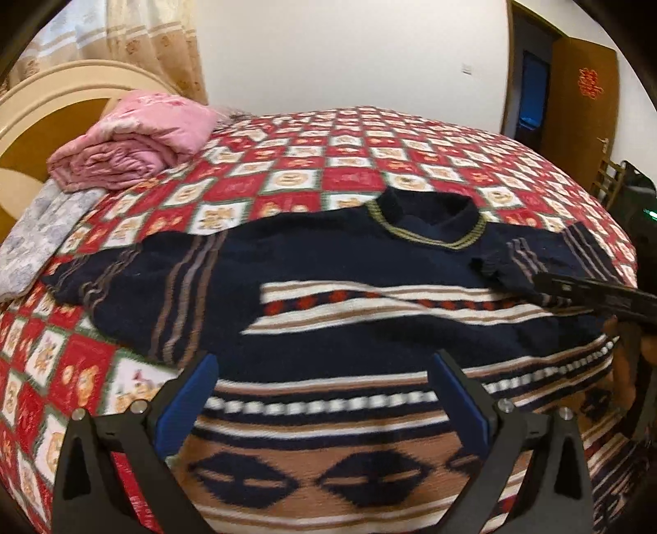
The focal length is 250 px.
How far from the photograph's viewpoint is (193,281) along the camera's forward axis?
8.76 inches

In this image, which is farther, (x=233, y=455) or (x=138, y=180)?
(x=138, y=180)

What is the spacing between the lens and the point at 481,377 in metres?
0.147

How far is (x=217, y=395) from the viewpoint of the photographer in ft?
0.476

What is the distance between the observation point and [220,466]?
111 millimetres

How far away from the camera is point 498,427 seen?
5.7 centimetres

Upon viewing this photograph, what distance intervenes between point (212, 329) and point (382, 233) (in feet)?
0.649

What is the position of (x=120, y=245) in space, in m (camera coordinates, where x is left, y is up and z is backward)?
(0.322, 0.057, -0.306)

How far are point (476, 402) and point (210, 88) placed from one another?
198.4 cm

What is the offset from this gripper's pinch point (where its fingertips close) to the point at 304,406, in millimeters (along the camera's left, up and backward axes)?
(10, -44, -12)

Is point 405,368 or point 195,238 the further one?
point 195,238

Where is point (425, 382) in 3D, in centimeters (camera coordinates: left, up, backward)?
(-7.1, -6.9, -15.0)

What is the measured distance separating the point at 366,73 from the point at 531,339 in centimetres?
197.9

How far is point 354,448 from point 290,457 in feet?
0.124

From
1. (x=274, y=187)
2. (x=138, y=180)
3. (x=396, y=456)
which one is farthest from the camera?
(x=138, y=180)

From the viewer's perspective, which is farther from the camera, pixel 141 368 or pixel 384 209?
pixel 384 209

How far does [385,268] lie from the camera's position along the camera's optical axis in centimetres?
22.9

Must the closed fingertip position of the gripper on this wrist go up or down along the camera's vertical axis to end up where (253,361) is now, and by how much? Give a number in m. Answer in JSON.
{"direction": "down", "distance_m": 0.021}

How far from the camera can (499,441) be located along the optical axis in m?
0.048

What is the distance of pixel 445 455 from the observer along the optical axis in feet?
0.367

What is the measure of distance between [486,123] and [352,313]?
96.41 inches

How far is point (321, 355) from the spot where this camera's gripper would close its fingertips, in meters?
0.040

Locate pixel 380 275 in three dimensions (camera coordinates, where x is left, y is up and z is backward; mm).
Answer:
(-53, 4, -222)

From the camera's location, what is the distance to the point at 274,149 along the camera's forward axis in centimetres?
53.5

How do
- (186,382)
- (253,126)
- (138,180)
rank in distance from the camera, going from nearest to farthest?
1. (186,382)
2. (138,180)
3. (253,126)

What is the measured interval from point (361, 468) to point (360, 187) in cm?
34.5

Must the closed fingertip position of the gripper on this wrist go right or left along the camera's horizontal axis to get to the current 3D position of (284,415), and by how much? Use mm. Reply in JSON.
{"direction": "left", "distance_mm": 22}
